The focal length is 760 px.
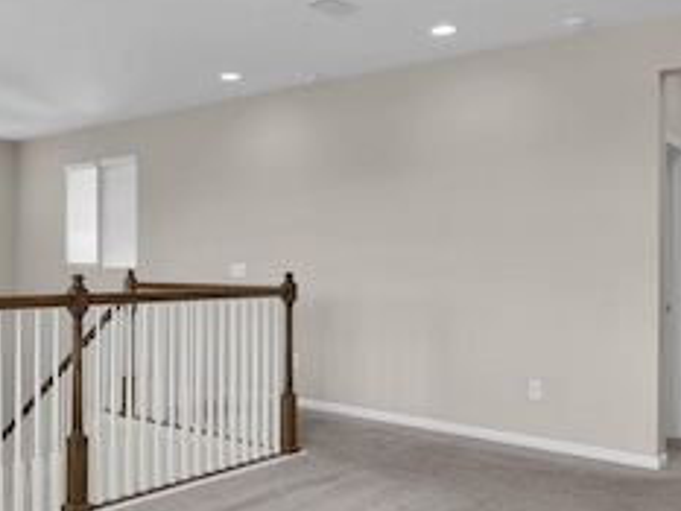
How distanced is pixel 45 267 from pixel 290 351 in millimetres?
4900

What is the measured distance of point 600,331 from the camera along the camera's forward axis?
17.0 feet

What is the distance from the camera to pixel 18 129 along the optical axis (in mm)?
8173

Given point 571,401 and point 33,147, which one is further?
point 33,147

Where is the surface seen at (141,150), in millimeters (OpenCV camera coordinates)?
(-2127, -1108, 7713)

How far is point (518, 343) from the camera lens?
548 centimetres

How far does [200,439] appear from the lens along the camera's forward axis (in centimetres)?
440

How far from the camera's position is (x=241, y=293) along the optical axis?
4.64 metres

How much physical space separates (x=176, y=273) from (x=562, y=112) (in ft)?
12.7

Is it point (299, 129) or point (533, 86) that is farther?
point (299, 129)

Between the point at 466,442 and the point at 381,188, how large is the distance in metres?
2.02

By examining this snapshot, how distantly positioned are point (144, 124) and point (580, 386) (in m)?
4.87

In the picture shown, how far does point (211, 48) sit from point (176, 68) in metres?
0.63

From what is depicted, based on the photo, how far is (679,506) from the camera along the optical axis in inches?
167

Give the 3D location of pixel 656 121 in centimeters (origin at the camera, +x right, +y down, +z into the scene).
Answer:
(187, -83, 501)

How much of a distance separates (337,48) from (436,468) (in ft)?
9.57

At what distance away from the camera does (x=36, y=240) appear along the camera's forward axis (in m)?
8.72

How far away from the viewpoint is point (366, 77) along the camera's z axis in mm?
6231

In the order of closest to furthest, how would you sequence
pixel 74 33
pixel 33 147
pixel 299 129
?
1. pixel 74 33
2. pixel 299 129
3. pixel 33 147

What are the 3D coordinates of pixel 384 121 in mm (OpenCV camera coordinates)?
(291, -1068, 6128)

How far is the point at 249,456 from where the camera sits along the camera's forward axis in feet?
15.7

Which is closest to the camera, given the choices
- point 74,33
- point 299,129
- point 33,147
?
point 74,33

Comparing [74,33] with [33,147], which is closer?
[74,33]
